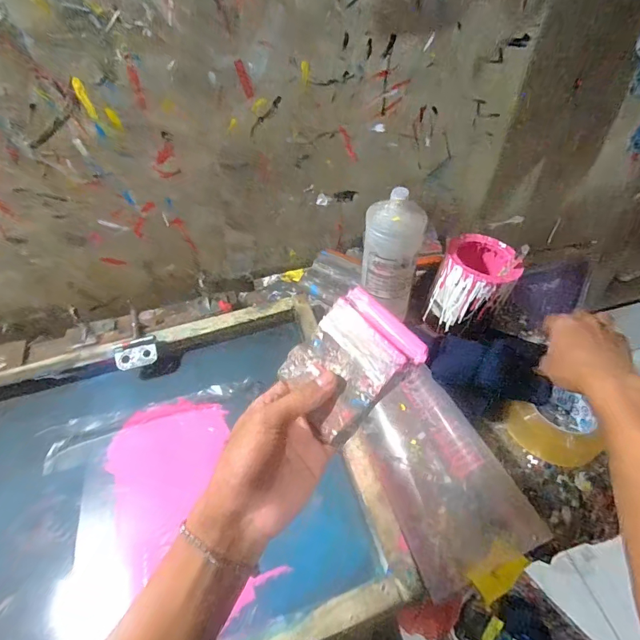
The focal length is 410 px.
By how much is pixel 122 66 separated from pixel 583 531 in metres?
0.798

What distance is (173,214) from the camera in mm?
676

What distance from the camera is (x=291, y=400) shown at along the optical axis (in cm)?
28.3

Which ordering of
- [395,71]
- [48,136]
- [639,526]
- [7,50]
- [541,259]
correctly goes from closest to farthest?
[639,526] → [7,50] → [48,136] → [395,71] → [541,259]

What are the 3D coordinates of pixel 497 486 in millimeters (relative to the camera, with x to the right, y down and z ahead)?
(222, 208, 517)

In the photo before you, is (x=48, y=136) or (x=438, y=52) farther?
(x=438, y=52)

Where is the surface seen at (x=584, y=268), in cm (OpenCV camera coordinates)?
(66.5, -13.0, 103.8)

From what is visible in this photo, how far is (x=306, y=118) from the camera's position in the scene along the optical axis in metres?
0.609

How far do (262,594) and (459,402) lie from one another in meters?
0.349

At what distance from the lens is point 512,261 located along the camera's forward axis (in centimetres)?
60.0

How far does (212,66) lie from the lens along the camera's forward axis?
0.533 m

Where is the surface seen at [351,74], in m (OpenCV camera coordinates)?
(0.045, -0.347, 0.582)

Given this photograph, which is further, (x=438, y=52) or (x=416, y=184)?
(x=416, y=184)

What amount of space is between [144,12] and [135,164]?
190mm

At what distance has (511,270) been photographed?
0.604 metres

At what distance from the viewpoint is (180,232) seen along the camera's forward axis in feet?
2.315

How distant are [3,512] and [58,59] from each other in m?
0.571

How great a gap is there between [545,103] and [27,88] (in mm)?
780

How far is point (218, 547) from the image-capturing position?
26.6 cm

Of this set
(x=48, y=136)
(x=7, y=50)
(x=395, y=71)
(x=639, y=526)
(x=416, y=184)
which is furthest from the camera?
(x=416, y=184)

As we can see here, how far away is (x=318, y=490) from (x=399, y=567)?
13.2 cm

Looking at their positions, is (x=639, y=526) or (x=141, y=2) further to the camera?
(x=141, y=2)

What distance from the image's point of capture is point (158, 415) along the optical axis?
1.979 feet
